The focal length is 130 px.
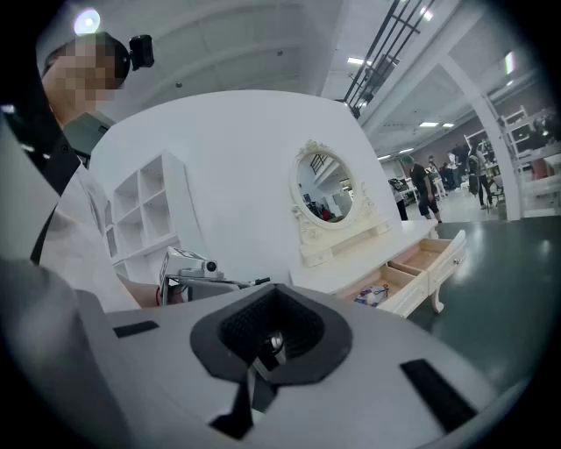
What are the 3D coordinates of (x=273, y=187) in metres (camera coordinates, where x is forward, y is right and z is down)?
(0.973, -0.045, -0.264)

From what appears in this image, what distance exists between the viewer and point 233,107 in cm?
97.9

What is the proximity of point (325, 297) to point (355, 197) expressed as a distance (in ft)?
3.500

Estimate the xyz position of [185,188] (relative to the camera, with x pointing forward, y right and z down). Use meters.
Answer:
(0.917, -0.759, -0.276)

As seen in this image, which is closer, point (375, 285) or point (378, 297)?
point (378, 297)

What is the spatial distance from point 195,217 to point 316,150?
108.5cm

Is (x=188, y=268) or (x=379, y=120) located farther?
(x=379, y=120)

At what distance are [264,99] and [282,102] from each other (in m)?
0.179

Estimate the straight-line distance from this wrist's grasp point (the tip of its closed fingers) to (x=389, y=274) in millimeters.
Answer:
721

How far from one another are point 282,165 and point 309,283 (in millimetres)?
835

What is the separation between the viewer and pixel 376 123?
2.109 metres

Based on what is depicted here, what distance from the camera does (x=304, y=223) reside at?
935mm

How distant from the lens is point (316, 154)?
0.983 metres

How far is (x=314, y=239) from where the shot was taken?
92.9 centimetres

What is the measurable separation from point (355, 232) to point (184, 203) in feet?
4.116

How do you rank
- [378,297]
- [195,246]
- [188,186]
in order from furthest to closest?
[188,186]
[195,246]
[378,297]

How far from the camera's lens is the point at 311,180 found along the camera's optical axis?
1.015m

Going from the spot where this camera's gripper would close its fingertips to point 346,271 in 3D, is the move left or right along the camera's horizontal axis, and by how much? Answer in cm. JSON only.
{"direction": "right", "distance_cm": 33.6}

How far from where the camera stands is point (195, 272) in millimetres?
180

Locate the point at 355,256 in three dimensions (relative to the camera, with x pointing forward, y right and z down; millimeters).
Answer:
(708, 445, 201)

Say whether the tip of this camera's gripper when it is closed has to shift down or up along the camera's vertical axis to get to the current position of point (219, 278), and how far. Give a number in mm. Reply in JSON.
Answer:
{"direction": "down", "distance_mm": 43}

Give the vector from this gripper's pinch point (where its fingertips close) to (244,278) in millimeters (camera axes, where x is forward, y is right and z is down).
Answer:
(837, -258, 372)

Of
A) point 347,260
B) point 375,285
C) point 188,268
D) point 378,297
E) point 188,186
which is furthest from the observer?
point 188,186

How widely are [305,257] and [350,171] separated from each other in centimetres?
75.5

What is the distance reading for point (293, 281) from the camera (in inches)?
28.70

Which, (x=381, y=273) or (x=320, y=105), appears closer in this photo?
(x=381, y=273)

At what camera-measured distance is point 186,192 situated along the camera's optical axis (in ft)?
3.005
